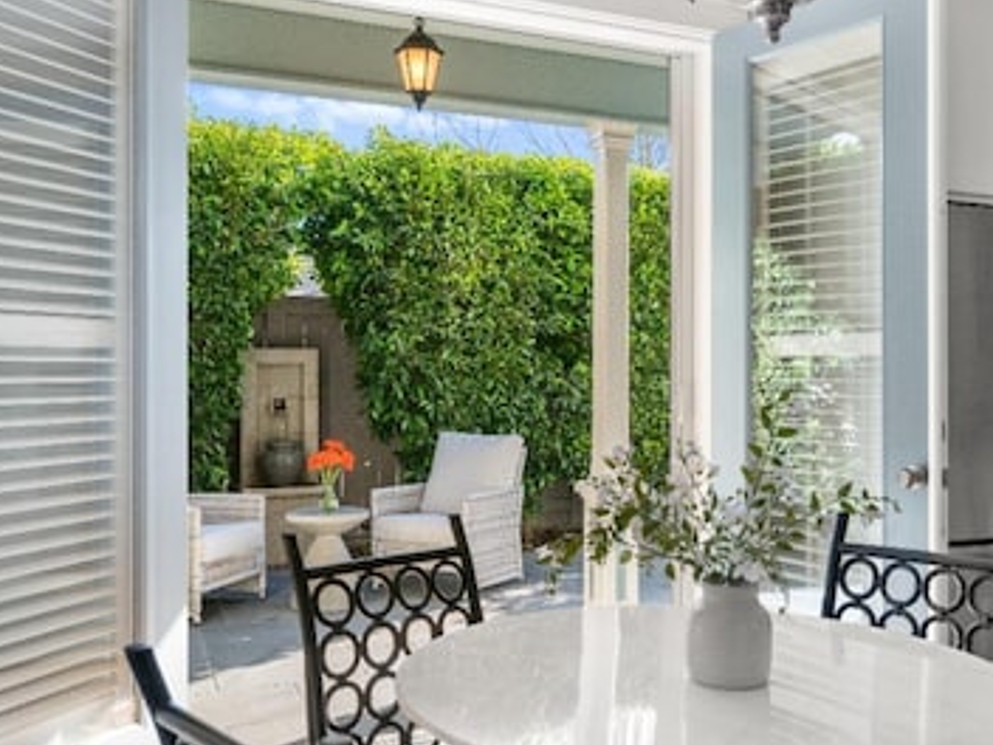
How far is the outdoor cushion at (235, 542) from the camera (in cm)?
548.8
